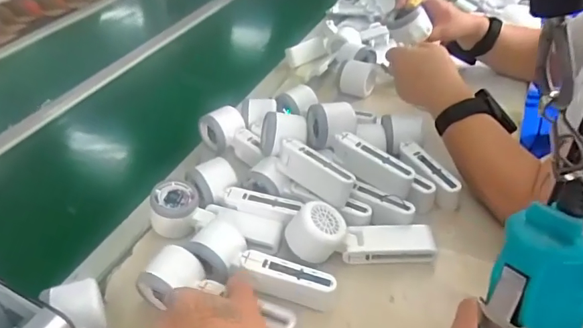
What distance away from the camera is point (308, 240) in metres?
0.48

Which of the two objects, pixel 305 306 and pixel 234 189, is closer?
pixel 305 306

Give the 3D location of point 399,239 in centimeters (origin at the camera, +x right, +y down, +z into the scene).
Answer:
(11.9, 8.4, 51.1)

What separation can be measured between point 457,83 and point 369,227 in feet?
0.82

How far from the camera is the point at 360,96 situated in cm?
77.8

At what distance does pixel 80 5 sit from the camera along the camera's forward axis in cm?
127.9

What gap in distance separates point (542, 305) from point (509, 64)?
2.360 feet

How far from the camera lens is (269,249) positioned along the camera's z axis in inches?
20.42

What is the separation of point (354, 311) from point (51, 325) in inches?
11.29

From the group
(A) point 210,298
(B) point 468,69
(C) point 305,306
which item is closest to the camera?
(A) point 210,298

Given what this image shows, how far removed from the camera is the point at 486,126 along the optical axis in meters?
0.56

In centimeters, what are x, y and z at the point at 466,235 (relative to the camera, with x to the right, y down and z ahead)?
(20.1, 8.3, 53.5)

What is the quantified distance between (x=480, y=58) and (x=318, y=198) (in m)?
0.45

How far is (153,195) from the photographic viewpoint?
1.746 ft

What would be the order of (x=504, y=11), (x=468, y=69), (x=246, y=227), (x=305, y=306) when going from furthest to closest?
(x=504, y=11)
(x=468, y=69)
(x=246, y=227)
(x=305, y=306)

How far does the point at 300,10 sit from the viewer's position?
1.43m

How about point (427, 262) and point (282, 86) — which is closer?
point (427, 262)

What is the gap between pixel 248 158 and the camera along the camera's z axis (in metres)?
0.64

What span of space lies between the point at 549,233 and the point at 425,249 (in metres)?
0.33

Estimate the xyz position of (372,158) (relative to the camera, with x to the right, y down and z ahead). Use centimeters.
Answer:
(9.4, -0.6, 53.9)

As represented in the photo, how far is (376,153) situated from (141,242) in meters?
0.30

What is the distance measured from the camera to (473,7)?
97.3 cm
